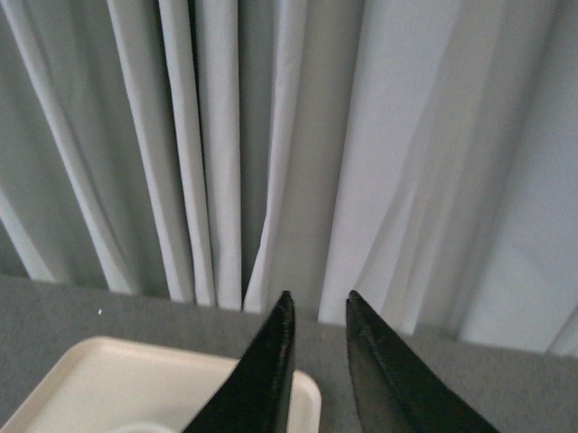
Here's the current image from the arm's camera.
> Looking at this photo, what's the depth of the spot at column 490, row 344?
17.9 inches
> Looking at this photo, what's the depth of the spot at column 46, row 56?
13.8 inches
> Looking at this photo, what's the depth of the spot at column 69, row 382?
16.0 inches
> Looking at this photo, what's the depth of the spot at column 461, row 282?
16.7 inches
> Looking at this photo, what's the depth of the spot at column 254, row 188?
15.9 inches
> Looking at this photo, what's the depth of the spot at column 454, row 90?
11.8 inches
